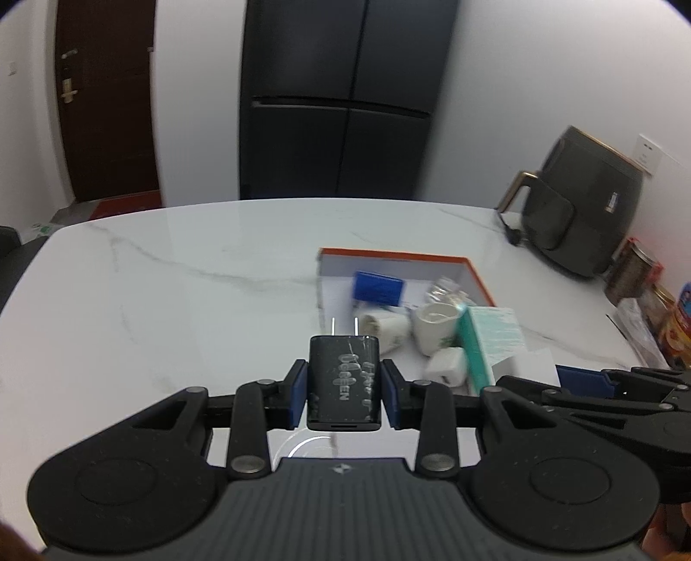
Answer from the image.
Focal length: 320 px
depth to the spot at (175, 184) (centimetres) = 118.3
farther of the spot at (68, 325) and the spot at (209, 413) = spot at (68, 325)
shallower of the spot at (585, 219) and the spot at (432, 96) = spot at (585, 219)
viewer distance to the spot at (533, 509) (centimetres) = 4.1
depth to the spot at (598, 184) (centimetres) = 47.3
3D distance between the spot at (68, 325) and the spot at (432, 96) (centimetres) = 152.9
